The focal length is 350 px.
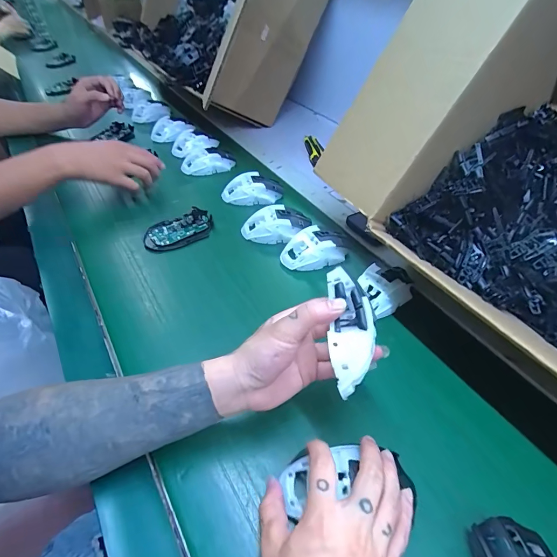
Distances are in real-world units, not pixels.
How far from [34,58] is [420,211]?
1433mm

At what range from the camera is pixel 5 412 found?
28.6cm

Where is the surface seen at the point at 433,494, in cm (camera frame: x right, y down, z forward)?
(14.2, 19.8, 31.8)

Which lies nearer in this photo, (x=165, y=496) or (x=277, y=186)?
(x=165, y=496)

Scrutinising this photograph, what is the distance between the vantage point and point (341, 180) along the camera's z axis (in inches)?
20.57

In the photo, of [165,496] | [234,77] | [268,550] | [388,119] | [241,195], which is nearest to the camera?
[268,550]

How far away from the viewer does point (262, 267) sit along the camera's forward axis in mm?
543

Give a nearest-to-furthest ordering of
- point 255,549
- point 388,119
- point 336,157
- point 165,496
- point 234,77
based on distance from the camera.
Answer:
point 255,549, point 165,496, point 388,119, point 336,157, point 234,77

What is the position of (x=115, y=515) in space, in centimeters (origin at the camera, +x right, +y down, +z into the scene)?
(-14.0, 20.3, 29.8)

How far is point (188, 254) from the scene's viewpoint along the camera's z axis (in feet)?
1.809

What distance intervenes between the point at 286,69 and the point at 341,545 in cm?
104.5

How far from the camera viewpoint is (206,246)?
0.563 meters

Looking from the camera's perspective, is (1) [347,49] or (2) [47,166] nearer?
(2) [47,166]

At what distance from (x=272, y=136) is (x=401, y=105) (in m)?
0.516

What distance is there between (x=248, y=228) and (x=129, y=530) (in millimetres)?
421

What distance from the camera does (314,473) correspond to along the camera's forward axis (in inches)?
10.56

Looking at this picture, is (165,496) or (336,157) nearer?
(165,496)

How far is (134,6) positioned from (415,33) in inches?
59.60

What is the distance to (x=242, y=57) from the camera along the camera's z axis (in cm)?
77.7

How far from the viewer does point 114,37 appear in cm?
144.5

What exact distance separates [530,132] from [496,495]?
1.329ft

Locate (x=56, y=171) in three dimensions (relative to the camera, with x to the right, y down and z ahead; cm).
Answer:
(-35.1, -17.0, 55.0)

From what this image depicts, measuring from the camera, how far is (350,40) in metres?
0.844
